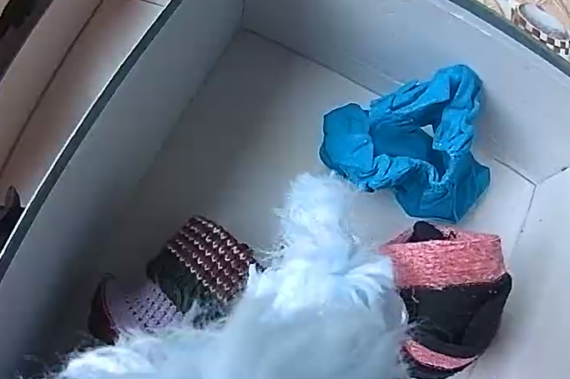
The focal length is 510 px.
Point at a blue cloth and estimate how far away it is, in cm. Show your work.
Pixel: (380, 147)
Endpoints: (398, 88), (408, 214)
Span in the image = √((408 - 398)² + (214 - 88)²) = 126 px
Physical span ≈ 6.2 cm
Distance = focal length × physical span / span in the image = 510 × 6.2 / 126 = 25.1 cm
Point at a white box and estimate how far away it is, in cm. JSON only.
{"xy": [296, 19], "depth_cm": 24.9}
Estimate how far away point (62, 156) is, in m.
0.147
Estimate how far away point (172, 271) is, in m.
0.198
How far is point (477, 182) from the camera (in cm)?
26.4
